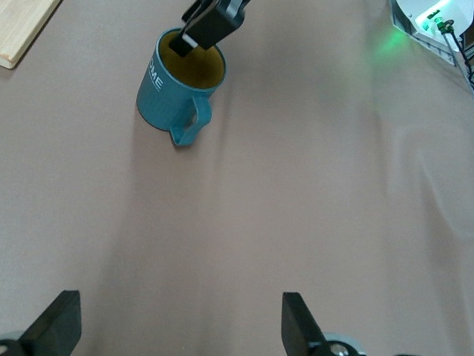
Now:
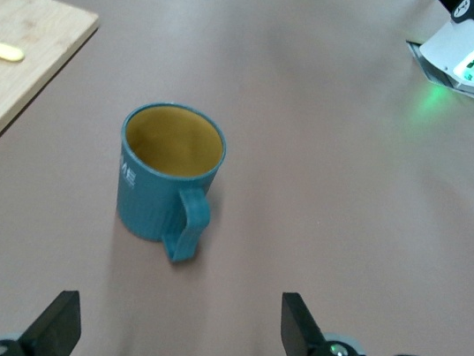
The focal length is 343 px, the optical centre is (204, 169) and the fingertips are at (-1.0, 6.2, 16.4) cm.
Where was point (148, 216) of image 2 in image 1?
[164, 112]
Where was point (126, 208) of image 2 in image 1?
[148, 104]
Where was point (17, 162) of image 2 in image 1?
[59, 56]
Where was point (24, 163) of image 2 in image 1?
[64, 57]
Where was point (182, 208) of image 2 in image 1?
[192, 110]
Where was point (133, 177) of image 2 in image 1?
[161, 83]
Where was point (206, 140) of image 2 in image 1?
[211, 61]
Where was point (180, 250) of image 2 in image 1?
[185, 139]
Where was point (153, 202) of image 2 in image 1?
[170, 103]
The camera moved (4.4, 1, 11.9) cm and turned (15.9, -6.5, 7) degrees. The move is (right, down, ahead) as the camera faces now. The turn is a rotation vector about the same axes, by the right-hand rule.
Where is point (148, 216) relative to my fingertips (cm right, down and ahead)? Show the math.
In image 1: (164, 112)
Lens distortion: small
Corrected for the turn = (164, 112) rotated by (-15.9, 6.5, -7) degrees = (203, 211)
Shift in x = 203 - 148 = 55 px
Pixels from centre = 203 - 204 = -1 px
Depth = (focal length * move right - pixels from centre * move ahead) / shift = (343 * 4.4 - (-1) * 11.9) / 55 = (1509.2 - (-11.9)) / 55 = 1521.1 / 55 = 27.7 cm
Right of the camera = (x - centre x) * depth / focal length = (148 - 204) * 27.7 / 343 = -4.5 cm
Down from the camera = (y - centre y) * depth / focal length = (216 - 169) * 27.7 / 343 = 3.8 cm
From the fingertips = (right, down, depth) - fingertips = (-4.5, 3.8, 27.7) - (-1.0, 6.2, 16.4) = (-3.5, -2.4, 11.3) cm
Between the fingers? no
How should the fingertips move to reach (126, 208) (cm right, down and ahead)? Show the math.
In image 1: (148, 104)
Lens distortion: small
Corrected for the turn = (148, 104) rotated by (-15.9, 6.5, -7) degrees = (186, 205)
Shift in x = 186 - 126 = 60 px
Pixels from centre = 186 - 204 = -18 px
Depth = (focal length * move right - pixels from centre * move ahead) / shift = (343 * 4.4 - (-18) * 11.9) / 60 = (1509.2 - (-214.2)) / 60 = 1723.4 / 60 = 28.7 cm
Right of the camera = (x - centre x) * depth / focal length = (126 - 204) * 28.7 / 343 = -6.5 cm
Down from the camera = (y - centre y) * depth / focal length = (208 - 169) * 28.7 / 343 = 3.3 cm
From the fingertips = (right, down, depth) - fingertips = (-6.5, 3.3, 28.7) - (-1.0, 6.2, 16.4) = (-5.5, -2.9, 12.3) cm
Between the fingers? no
